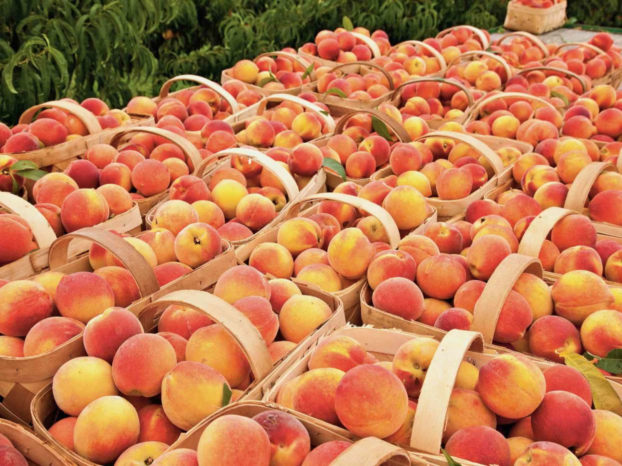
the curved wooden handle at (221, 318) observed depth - 82.9 cm.
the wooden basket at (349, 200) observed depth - 110.8 cm.
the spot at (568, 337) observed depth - 95.2 cm.
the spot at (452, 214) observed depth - 129.0 cm.
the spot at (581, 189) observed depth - 119.6 cm.
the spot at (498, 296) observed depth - 91.9 cm.
